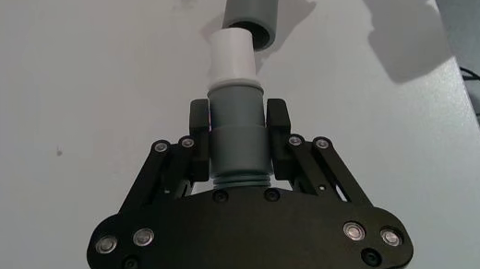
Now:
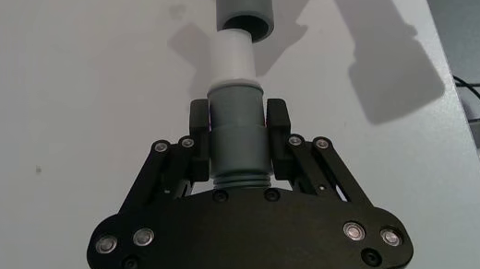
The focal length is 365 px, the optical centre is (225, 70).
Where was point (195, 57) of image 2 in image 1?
[206, 44]
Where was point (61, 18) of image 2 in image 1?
[78, 12]
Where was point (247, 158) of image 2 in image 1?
moved
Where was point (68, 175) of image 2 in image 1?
[88, 157]
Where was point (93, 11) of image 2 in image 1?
[109, 4]
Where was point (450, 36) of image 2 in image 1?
[460, 30]
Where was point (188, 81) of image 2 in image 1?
[200, 67]
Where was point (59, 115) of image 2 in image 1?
[78, 102]
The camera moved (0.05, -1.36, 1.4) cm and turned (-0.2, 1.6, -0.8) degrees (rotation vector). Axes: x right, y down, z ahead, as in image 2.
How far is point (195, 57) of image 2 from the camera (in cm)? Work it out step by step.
In image 1: (206, 44)
Lens distortion: small
With the camera's turn undone = (206, 44) rotated by (0.2, -1.6, 0.8) degrees = (196, 42)
Parallax in y = 42 - 57 = -15 px
Pixels from centre = 42 - 70 = -28 px
Depth = (focal length * move down - pixels from centre * move ahead) / parallax = (365 * (-1.36) - (-28) * 1.4) / (-15) = (-496.4 - (-39.2)) / (-15) = -457.2 / (-15) = 30.5 cm
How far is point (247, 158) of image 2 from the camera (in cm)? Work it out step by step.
In image 1: it moved, so can't triangulate
Estimated depth ≈ 15.4 cm
